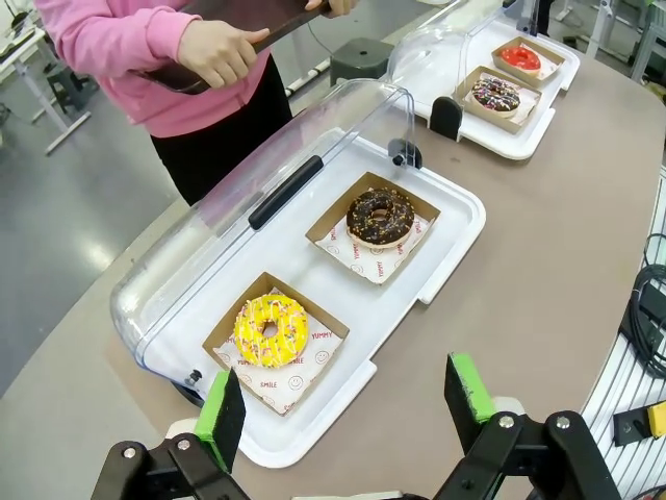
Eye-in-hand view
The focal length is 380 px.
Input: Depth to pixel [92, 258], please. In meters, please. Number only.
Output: 1.76
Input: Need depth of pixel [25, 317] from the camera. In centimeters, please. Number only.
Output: 164
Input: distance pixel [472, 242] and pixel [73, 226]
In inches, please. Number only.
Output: 89
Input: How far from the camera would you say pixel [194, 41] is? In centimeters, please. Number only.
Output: 39
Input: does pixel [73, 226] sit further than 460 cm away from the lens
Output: No
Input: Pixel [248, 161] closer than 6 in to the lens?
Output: No
